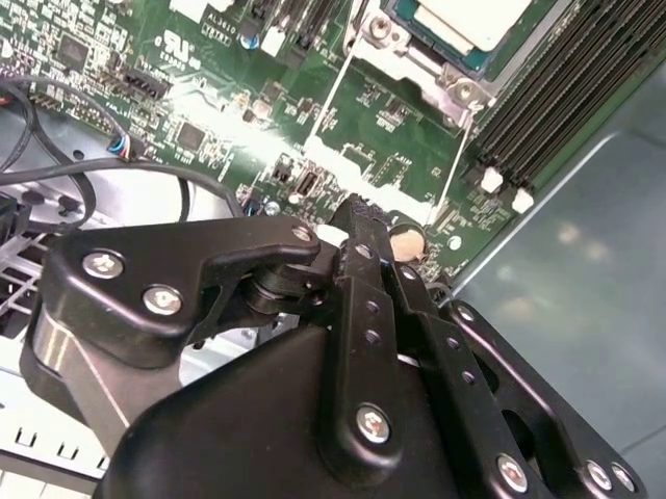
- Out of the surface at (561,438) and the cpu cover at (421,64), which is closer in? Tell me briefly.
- The surface at (561,438).
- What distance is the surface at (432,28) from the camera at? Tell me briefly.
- Roughly 168 mm from the viewpoint.
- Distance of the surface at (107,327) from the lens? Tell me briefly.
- Approximately 64 mm.
